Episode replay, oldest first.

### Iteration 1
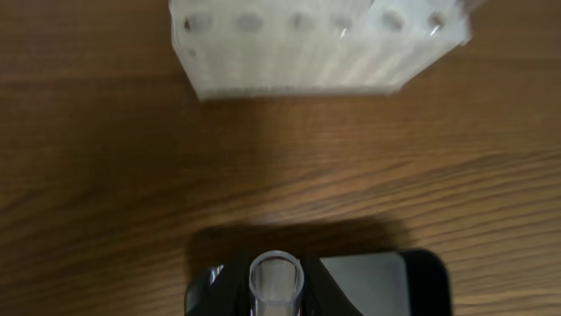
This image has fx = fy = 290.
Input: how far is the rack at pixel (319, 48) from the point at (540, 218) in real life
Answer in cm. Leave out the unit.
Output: 26.1
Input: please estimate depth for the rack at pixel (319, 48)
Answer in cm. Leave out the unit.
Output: 19.0
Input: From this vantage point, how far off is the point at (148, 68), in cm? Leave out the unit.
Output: 25.1

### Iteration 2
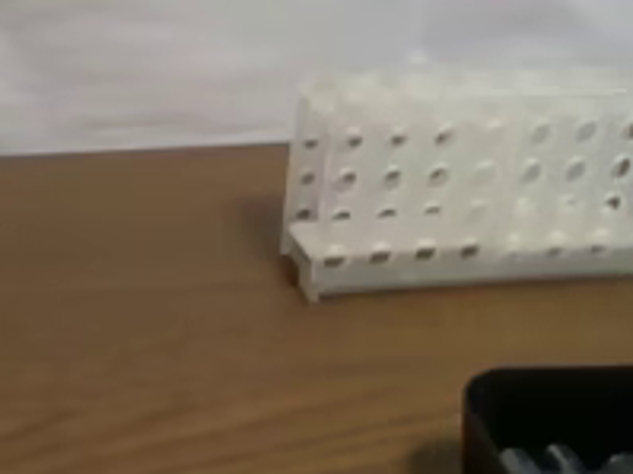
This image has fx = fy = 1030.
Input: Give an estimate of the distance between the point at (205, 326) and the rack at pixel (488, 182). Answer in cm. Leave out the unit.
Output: 14.4
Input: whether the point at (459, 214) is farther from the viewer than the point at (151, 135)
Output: nope
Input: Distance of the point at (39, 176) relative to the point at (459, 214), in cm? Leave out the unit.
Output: 24.2
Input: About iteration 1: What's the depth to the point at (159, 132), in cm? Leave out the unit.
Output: 24.3
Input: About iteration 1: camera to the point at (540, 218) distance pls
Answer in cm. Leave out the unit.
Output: 26.1
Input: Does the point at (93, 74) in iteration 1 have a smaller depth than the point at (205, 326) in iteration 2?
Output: yep
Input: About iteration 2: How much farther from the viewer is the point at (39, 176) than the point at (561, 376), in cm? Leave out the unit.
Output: 20.4
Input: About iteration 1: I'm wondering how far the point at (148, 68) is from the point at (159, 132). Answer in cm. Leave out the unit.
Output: 6.1
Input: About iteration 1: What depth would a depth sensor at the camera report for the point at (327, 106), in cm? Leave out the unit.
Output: 26.0
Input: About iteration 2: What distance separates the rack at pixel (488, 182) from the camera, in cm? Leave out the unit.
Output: 50.1
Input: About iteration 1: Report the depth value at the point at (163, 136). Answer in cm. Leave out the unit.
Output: 24.2
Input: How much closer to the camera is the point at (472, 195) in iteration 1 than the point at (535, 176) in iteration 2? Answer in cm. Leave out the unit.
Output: 24.9
